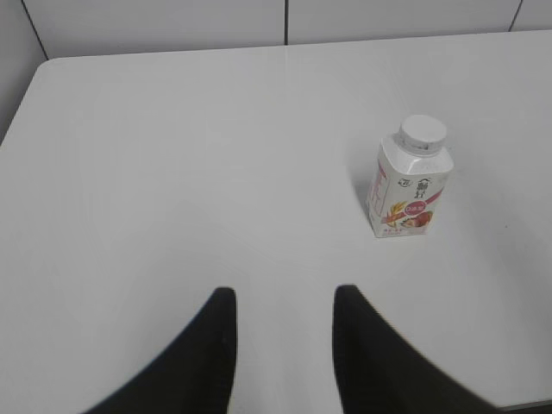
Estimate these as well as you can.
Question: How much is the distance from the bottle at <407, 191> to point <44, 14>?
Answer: Around 0.597 m.

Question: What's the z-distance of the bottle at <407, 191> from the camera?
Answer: Around 0.367 m.

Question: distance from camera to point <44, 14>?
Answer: Around 0.640 m.

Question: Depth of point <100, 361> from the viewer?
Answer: Around 0.346 m.

